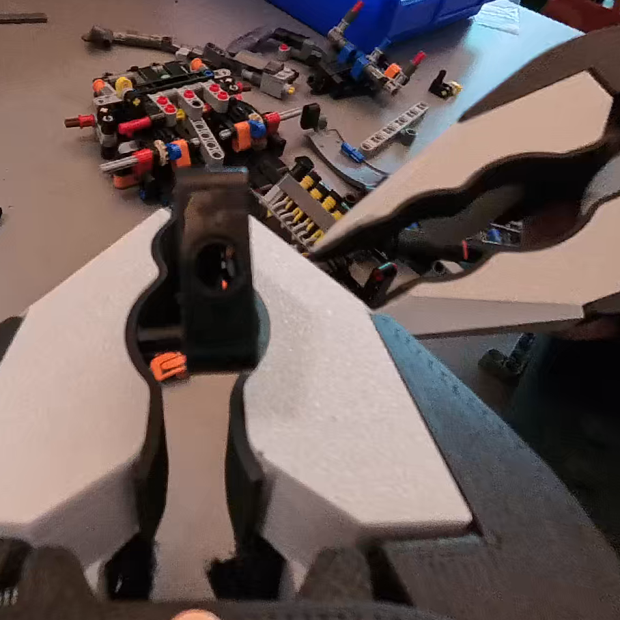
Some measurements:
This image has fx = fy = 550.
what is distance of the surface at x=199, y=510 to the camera about 18.8 cm
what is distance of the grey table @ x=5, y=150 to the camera about 25.9 cm
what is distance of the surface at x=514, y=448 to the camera about 8.1 cm
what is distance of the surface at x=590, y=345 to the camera about 26.9 cm
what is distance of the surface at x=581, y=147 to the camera about 18.1 cm
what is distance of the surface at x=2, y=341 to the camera about 8.1 cm
